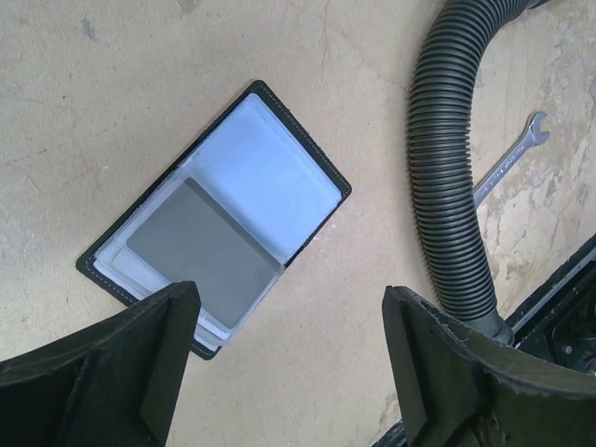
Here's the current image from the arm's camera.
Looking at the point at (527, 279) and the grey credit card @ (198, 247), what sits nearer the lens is the grey credit card @ (198, 247).
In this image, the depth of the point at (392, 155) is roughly 323 millimeters.
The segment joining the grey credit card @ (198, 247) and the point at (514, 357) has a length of 196 millimeters.
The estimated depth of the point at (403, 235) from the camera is 338 millimeters.
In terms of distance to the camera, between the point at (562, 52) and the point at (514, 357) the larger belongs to the point at (562, 52).
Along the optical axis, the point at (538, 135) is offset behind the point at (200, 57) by 155 millimeters.
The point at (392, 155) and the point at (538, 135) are 191 millimeters apart.
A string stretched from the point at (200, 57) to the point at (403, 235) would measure 207 millimeters.
